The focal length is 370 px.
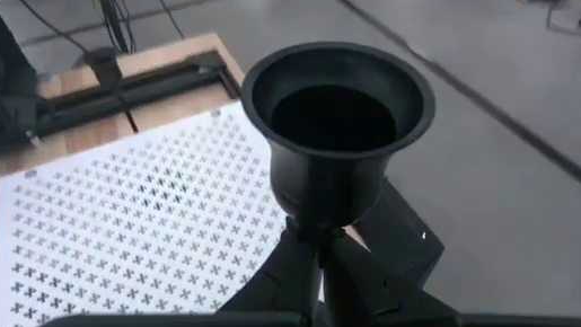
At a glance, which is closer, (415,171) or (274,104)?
(274,104)

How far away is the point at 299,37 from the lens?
2264mm

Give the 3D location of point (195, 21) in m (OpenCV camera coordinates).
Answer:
(-0.631, -0.939, 2.463)

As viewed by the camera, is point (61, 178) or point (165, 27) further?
point (165, 27)

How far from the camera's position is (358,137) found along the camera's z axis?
10.2cm

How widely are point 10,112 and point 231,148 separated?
1.483ft

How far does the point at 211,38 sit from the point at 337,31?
1.707 meters

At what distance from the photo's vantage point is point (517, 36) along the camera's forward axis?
212.2 cm

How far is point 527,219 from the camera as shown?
1.319 m

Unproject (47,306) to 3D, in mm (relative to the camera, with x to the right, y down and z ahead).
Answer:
(-159, 93, 232)

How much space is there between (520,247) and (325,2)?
197.3cm

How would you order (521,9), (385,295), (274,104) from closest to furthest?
(385,295) < (274,104) < (521,9)

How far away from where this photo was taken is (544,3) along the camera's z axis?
2.358 metres

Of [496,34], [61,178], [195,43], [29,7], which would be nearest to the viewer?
[61,178]

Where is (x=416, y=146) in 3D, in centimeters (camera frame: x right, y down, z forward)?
(53.6, -7.3, 157.8)

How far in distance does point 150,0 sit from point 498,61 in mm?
2377

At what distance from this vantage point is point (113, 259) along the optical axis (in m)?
0.254

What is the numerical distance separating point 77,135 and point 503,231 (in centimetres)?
133.0

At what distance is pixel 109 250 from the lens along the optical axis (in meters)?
0.259

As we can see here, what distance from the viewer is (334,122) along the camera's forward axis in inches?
4.02

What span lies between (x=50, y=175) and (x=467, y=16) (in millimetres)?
2546

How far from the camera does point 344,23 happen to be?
2.346 m

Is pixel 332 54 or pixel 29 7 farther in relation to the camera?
pixel 29 7
